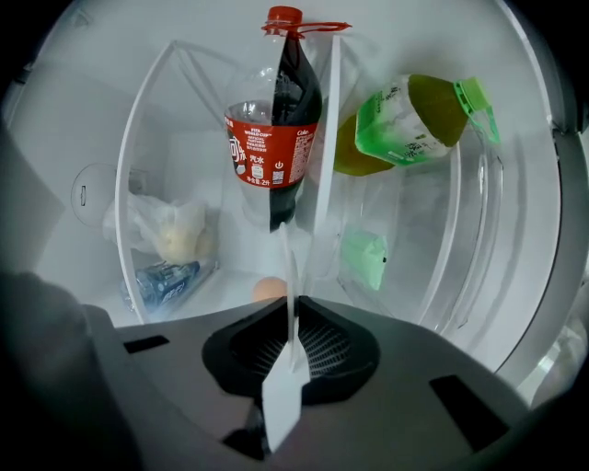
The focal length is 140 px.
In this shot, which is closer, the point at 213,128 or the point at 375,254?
the point at 375,254

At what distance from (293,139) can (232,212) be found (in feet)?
0.986

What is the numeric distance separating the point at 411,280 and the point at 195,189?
0.663 meters

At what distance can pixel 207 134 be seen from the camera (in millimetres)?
310

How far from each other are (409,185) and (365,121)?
307 millimetres

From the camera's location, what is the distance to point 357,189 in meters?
0.353

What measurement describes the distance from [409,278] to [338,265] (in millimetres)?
217

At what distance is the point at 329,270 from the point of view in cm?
42.4

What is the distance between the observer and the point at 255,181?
16.1cm

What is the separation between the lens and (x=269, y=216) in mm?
236

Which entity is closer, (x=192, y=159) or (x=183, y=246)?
(x=183, y=246)

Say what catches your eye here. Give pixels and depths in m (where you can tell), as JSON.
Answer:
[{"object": "green pack", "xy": [365, 259], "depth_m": 0.253}, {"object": "plate", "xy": [283, 395]}, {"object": "egg", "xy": [270, 287], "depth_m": 0.131}, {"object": "green bottle", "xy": [415, 124]}, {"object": "cola bottle", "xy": [273, 138], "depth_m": 0.115}, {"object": "plastic bag", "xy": [175, 234], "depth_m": 0.203}]

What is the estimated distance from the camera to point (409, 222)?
13.23 inches

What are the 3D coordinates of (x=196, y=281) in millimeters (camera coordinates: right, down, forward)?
(-221, 107, 267)

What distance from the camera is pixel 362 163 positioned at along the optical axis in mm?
236

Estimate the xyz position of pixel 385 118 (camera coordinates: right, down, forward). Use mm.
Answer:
(101, -129, 112)

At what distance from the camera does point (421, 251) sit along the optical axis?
29.5cm

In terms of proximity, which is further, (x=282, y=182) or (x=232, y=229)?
(x=232, y=229)
